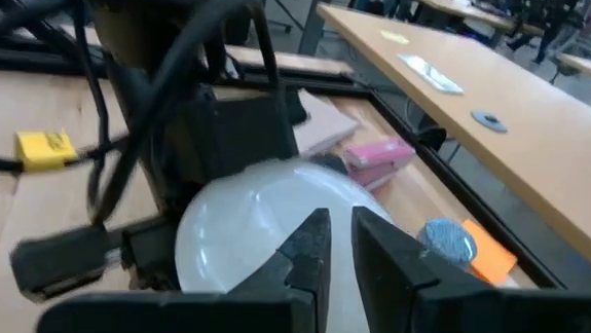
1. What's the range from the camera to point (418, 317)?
Around 5.8 centimeters.
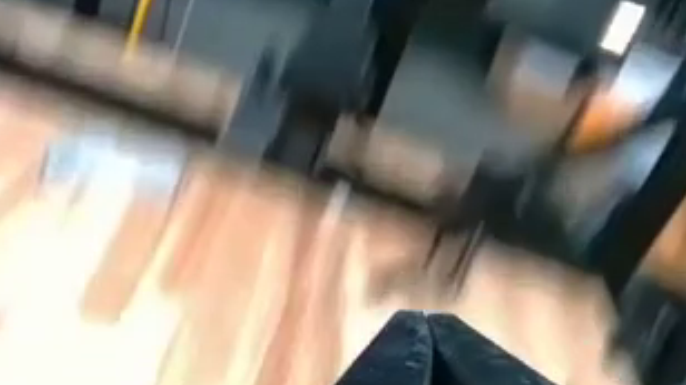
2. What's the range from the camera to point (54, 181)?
Around 58.0 centimeters.
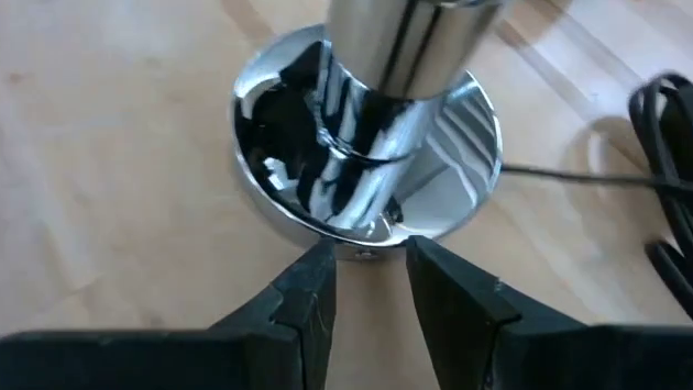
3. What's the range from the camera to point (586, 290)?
Around 13.0 centimeters.
